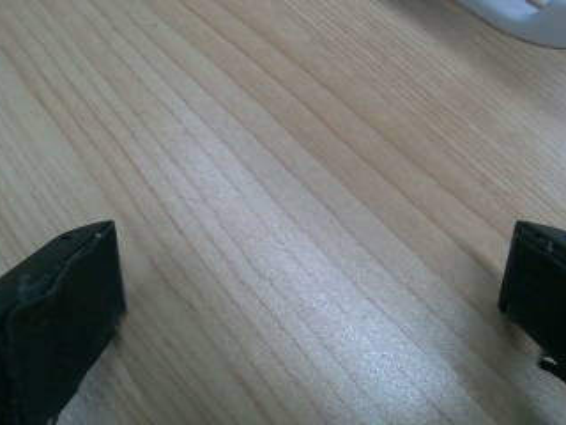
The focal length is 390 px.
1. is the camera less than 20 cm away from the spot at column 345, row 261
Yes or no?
Yes.
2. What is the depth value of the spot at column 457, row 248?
10.4 cm.
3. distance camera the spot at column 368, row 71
13.2 cm.
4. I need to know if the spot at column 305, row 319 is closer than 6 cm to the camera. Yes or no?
No.
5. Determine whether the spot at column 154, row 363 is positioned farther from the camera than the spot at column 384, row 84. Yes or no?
No.
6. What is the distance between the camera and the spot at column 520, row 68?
13.4 cm.
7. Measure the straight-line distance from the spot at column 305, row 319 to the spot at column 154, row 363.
3.7 cm.
